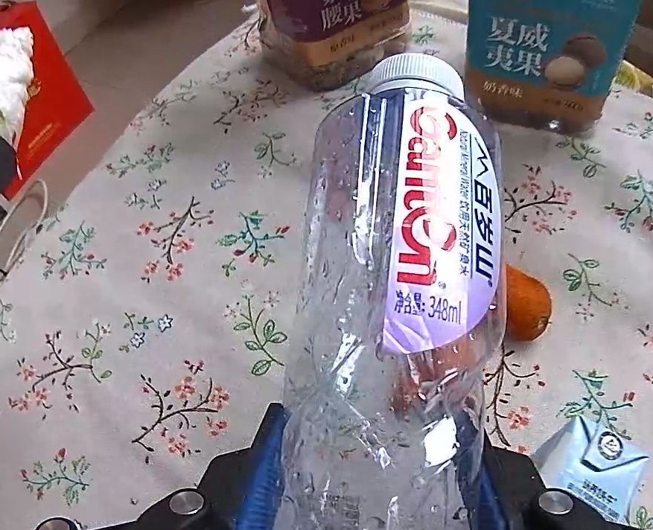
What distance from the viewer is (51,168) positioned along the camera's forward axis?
0.755 metres

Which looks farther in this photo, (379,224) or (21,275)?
(21,275)

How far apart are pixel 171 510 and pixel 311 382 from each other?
41 mm

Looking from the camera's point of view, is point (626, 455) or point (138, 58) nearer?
point (626, 455)

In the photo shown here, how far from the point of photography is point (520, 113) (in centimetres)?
26.0

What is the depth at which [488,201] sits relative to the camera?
103 millimetres

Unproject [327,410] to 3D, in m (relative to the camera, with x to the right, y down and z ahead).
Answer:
(0.000, 0.030, 0.093)

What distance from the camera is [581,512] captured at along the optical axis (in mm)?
65

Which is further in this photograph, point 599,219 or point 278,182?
point 278,182

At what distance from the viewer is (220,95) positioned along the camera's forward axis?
1.070 ft

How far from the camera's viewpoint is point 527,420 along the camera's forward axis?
7.23 inches

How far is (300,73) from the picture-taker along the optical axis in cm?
30.7

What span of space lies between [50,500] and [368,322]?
220mm

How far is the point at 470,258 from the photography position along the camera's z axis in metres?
0.095

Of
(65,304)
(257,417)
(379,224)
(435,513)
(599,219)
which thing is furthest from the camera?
(65,304)

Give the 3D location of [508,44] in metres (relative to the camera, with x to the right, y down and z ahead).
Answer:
(0.098, -0.126, 0.222)

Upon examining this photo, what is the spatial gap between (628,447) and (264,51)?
350 millimetres

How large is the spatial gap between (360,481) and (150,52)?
3.485 feet

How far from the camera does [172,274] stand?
252 mm

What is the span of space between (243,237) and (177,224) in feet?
0.158

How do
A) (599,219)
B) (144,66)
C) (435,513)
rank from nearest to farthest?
(435,513) < (599,219) < (144,66)

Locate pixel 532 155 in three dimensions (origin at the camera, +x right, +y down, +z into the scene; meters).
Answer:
(0.121, -0.068, 0.250)

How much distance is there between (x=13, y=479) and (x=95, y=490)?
0.067m
